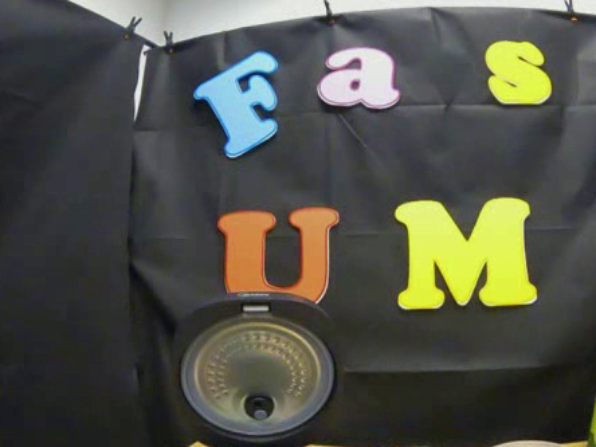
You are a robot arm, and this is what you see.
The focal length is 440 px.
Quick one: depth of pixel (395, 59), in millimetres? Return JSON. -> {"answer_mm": 1165}
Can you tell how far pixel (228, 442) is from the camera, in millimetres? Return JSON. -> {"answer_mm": 491}
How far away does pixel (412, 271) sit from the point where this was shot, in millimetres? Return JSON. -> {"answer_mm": 1036}
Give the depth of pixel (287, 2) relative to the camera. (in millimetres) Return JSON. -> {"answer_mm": 1773}
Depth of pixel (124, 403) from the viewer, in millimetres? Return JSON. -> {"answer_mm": 1013}
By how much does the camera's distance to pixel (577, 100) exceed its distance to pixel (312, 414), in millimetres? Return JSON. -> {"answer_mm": 479}
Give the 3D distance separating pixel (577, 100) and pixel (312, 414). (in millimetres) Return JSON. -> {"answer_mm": 1158}
